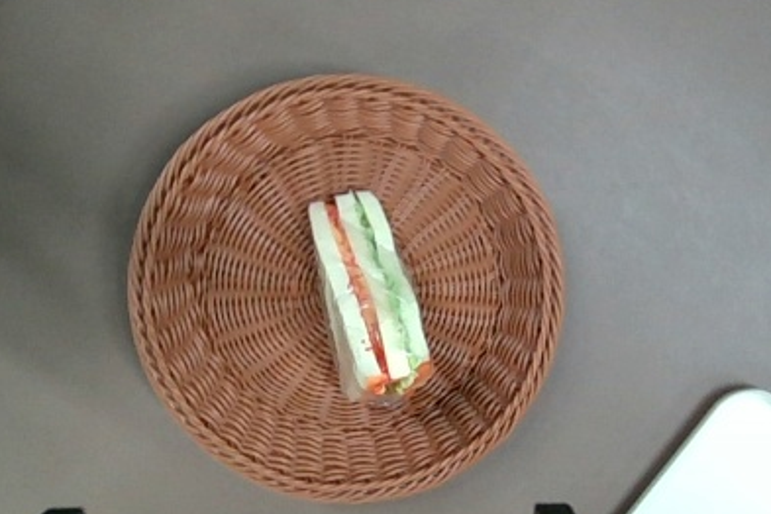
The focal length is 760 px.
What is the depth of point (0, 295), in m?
0.559
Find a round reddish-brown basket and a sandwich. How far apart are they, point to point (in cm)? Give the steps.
Round reddish-brown basket: at (224, 293), depth ≈ 55.2 cm
Sandwich: at (367, 299), depth ≈ 47.5 cm
Gap in the image plane ≈ 10.8 cm
Depth gap = 55.2 - 47.5 = 7.7 cm
Straight-line distance = √(gap in the image plane² + depth gap²) = √(10.8² + 7.7²) = 13.3 cm
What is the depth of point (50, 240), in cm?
55.3
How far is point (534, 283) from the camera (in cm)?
52.6
